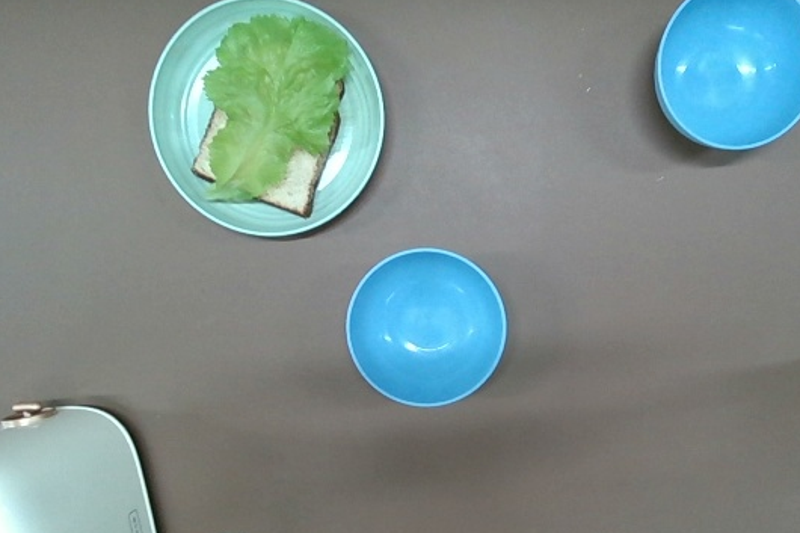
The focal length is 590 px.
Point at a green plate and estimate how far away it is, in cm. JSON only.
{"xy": [178, 107], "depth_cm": 50.1}
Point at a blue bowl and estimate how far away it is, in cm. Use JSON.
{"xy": [738, 52], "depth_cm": 50.6}
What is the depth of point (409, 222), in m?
0.532
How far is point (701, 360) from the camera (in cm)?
55.3
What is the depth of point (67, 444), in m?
0.479
